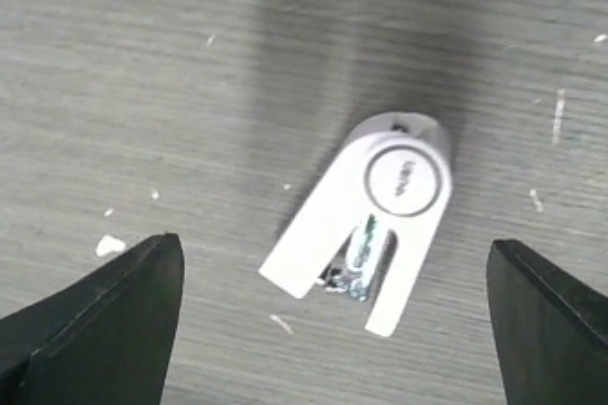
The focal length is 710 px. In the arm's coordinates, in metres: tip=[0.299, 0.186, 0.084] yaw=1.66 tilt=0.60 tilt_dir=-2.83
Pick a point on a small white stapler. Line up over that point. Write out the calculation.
Small white stapler: at (375, 210)
Where the gripper would land: (361, 183)
Offset right in the picture ≈ 0.004 m
Offset up in the picture ≈ -0.007 m
Picture right, in the arm's axes = (cos(yaw), sin(yaw)) = (cos(1.66), sin(1.66)) = (-0.089, 0.996)
Picture up, in the arm's axes = (-sin(yaw), cos(yaw)) = (-0.996, -0.089)
Move = offset right × picture right + offset up × picture up = 0.004 × (-0.089, 0.996) + (-0.007) × (-0.996, -0.089) = (0.007, 0.005) m
Goal = tip + move = (0.299, 0.186) + (0.007, 0.005) = (0.306, 0.191) m
Length of the move = √(0.007² + 0.005²) = 0.009 m
Already lined up (within 0.02 m)? 0.009 < 0.02, so yes
